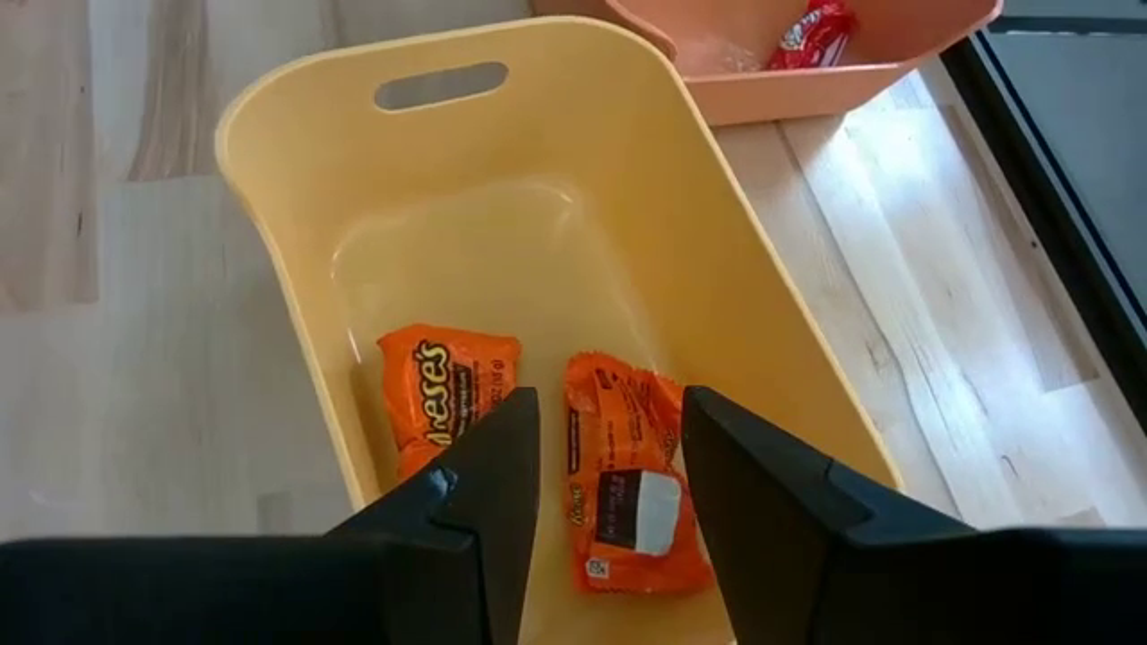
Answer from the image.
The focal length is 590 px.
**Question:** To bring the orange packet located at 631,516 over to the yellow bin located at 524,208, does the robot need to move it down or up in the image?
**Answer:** up

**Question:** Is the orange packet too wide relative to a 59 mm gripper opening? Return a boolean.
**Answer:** false

